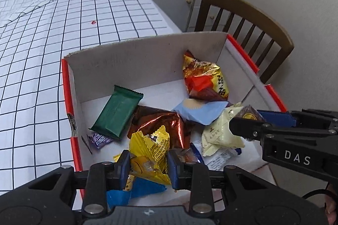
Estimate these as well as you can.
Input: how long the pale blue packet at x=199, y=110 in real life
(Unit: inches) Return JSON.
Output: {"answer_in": 3.0}
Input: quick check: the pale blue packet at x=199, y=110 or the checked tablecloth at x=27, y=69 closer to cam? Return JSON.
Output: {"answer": "pale blue packet"}
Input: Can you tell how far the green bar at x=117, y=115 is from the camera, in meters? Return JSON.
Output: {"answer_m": 0.279}
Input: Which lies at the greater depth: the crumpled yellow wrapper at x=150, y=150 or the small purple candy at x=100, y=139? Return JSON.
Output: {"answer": "small purple candy"}
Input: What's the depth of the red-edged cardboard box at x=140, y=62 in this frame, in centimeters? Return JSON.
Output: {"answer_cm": 28.7}
